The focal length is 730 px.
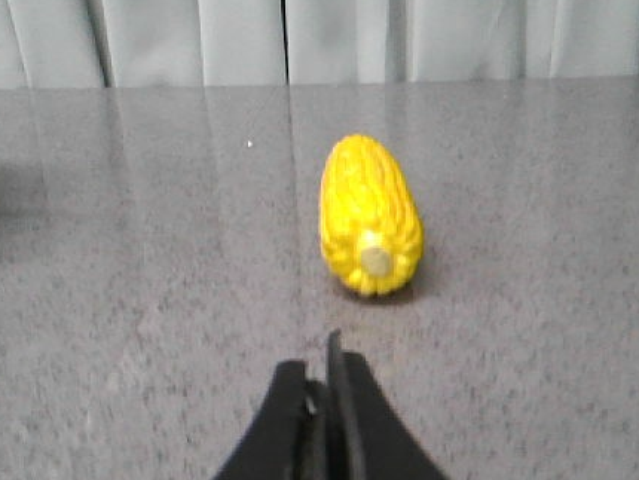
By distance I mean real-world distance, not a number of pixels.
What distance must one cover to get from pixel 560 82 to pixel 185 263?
486 mm

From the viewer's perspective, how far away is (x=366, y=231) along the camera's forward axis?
1.124ft

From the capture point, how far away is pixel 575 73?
74.4 centimetres

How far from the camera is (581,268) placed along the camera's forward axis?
0.381 m

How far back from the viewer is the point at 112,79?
0.793 m

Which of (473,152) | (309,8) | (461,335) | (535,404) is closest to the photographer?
(535,404)

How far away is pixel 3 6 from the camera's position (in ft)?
2.483

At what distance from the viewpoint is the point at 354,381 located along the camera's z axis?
104 mm

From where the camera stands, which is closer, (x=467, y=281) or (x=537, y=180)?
(x=467, y=281)

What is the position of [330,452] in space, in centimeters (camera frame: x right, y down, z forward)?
(0.1, 2.8, 9.6)

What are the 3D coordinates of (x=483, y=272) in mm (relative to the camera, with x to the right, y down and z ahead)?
(85, 17, 380)

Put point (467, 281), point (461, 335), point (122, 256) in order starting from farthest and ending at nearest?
1. point (122, 256)
2. point (467, 281)
3. point (461, 335)

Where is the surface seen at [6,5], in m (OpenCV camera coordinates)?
(-0.327, -0.245, 0.757)

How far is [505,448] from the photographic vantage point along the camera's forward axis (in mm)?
265

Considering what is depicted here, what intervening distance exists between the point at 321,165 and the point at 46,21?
395mm

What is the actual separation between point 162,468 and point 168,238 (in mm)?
195

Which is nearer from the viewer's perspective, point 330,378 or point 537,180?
point 330,378

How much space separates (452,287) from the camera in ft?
1.210

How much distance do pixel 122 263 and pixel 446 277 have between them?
0.177 m

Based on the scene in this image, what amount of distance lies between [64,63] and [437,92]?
39.6 cm

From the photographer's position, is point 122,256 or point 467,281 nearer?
point 467,281

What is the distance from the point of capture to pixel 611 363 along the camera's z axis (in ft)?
1.009

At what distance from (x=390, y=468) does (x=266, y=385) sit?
22.5cm
